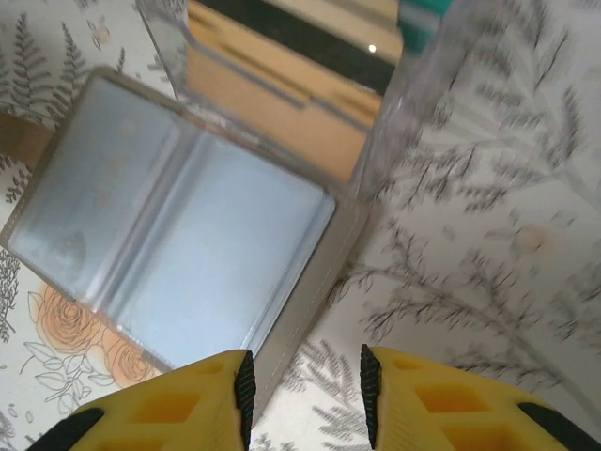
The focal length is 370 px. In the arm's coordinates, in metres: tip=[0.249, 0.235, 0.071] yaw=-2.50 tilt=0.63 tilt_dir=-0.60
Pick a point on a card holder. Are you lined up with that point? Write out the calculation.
Card holder: pixel (208, 243)
Where the gripper would land if lowered vertically: (337, 334)
Error right in the image ≈ -0.052 m
Error up in the image ≈ 0.036 m
Image right, in the arm's axes = (cos(yaw), sin(yaw)) = (cos(-2.50), sin(-2.50)) = (-0.801, -0.598)
Image up, in the arm's axes = (-sin(yaw), cos(yaw)) = (0.598, -0.801)
Move = error right * image right + error up * image up = -0.052 * (-0.801, -0.598) + 0.036 * (0.598, -0.801) = (0.063, 0.002) m
Goal = tip + move = (0.249, 0.235) + (0.063, 0.002) = (0.312, 0.237) m
Distance to move = sqrt(0.063^2 + 0.002^2) = 0.063 m
Lined up (within 0.02 m)? 0.063 >= 0.02, so no
